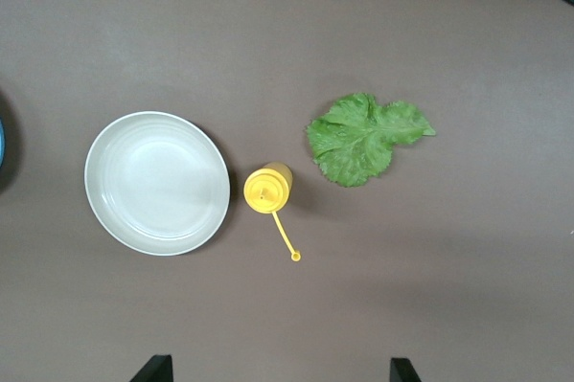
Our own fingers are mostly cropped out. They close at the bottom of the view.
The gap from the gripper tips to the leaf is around 39.4 cm.
